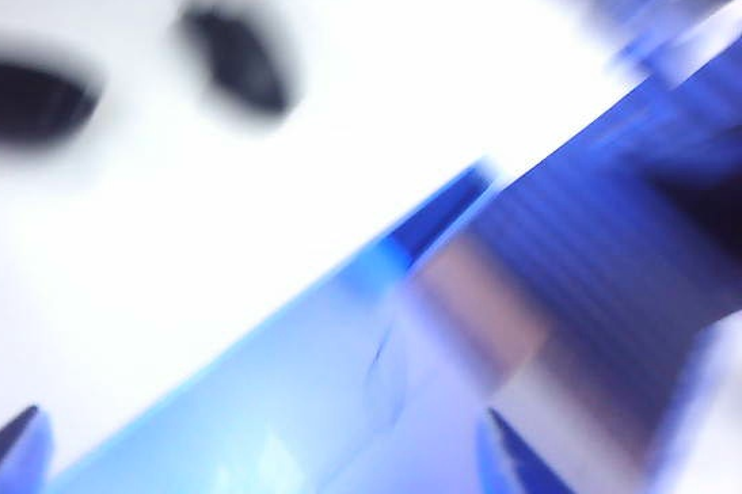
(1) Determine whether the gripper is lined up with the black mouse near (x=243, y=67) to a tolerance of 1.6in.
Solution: No.
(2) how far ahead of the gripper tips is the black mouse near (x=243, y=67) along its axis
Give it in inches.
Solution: 13in.
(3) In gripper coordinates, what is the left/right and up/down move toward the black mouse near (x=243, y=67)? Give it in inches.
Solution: 2in left, then 2in down.
